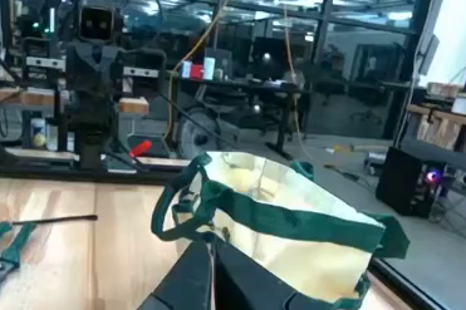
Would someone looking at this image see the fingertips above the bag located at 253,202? no
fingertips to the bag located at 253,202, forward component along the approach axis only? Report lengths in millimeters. 152
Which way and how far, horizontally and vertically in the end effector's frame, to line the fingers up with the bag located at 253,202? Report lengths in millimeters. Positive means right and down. (+37, +43)
